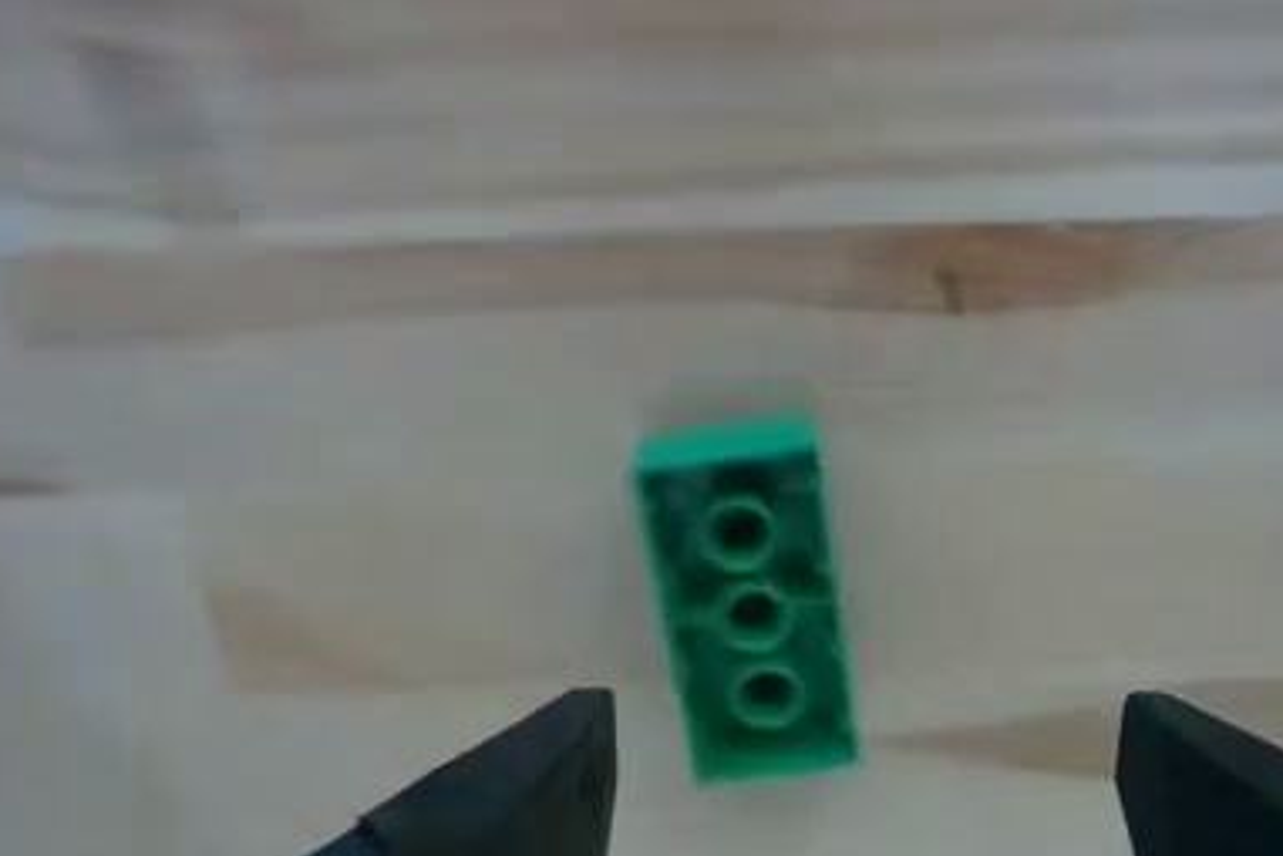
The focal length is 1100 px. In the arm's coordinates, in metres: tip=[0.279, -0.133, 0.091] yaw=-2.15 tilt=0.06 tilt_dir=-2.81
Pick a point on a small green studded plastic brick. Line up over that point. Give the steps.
Small green studded plastic brick: pixel (749, 642)
Where the gripper would land: (820, 478)
Gap right in the picture ≈ -0.012 m
Gap up in the picture ≈ -0.032 m
Picture right, in the arm's axes = (cos(yaw), sin(yaw)) = (cos(-2.15), sin(-2.15)) = (-0.547, -0.837)
Picture up, in the arm's axes = (-sin(yaw), cos(yaw)) = (0.837, -0.547)
Move = gap right · picture right + gap up · picture up = -0.012 · (-0.547, -0.837) + (-0.032) · (0.837, -0.547) = (-0.020, 0.028) m
Target = tip + move = (0.279, -0.133) + (-0.020, 0.028) = (0.259, -0.105) m
Length of the move = √((-0.020)² + 0.028²) = 0.034 m
Lined up before the move (within 0.02 m)? 0.034 ≥ 0.02, so no
